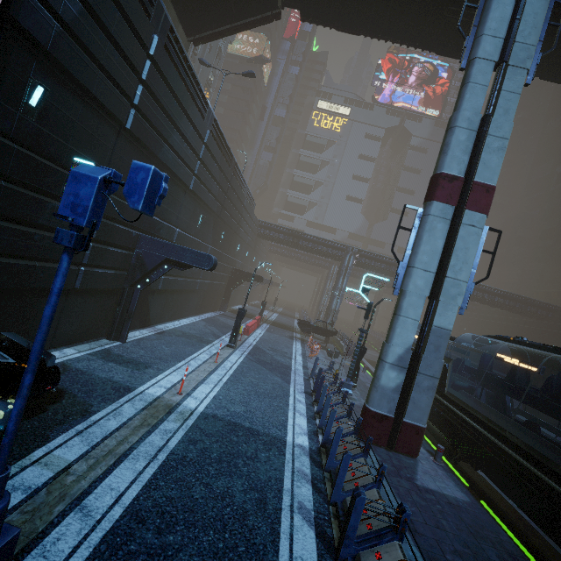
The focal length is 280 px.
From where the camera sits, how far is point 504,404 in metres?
11.9

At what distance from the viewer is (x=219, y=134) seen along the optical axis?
18.7 metres

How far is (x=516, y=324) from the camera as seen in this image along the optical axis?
40.6 meters

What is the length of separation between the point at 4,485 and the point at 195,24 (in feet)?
72.2

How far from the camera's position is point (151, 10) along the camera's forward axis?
33.1ft

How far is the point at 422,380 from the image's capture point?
1002 cm

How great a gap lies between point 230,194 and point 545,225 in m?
71.7

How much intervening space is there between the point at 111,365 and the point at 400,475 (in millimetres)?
10303

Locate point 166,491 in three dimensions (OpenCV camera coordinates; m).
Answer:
(-2.24, 4.15, 5.53)

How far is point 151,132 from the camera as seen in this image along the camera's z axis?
11328mm

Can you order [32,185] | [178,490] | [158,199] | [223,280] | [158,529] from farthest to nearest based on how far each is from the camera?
1. [223,280]
2. [32,185]
3. [178,490]
4. [158,529]
5. [158,199]

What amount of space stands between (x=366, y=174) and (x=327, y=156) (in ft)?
39.5

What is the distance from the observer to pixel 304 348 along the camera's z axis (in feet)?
78.9

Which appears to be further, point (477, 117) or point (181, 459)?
point (477, 117)

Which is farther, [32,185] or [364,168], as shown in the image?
[364,168]

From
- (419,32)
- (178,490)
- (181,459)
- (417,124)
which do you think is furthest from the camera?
(417,124)

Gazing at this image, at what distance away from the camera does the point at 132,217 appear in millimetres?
11773

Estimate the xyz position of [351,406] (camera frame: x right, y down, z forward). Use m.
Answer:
(2.51, 4.48, 9.99)

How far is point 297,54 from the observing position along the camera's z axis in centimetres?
7406

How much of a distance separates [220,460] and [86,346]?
7.69m

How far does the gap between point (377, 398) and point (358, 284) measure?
58.5m

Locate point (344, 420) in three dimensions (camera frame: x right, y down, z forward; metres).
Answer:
(2.26, 4.90, 9.83)

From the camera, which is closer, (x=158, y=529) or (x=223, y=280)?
(x=158, y=529)
